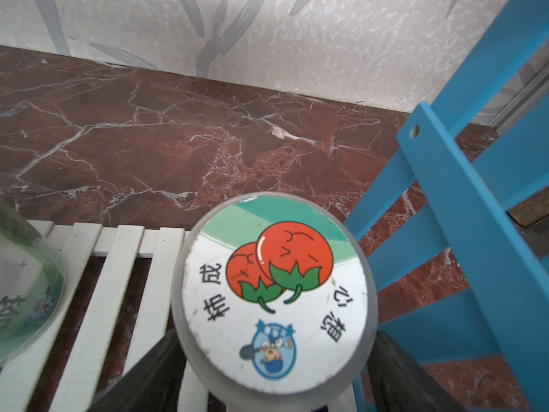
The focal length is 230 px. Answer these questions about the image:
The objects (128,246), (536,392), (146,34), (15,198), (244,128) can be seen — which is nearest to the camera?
(536,392)

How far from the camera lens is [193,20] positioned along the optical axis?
33.9 centimetres

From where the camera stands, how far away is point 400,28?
1.196 ft

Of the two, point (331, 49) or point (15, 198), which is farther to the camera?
point (331, 49)

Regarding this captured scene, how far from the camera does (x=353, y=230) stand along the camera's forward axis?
0.587 ft

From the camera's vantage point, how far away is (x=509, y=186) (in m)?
0.080

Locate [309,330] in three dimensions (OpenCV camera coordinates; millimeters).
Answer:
(12, 39, 76)

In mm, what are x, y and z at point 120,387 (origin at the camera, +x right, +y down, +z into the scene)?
(-44, 48, 66)

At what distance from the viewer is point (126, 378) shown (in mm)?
68

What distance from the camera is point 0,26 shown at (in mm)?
330

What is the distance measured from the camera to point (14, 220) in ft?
0.397

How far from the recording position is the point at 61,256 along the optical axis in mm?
159

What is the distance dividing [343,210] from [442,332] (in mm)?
170

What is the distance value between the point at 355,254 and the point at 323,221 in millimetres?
18

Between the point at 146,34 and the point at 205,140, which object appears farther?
the point at 146,34

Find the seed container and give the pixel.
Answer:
(274,296)

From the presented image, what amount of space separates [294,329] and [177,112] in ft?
1.005
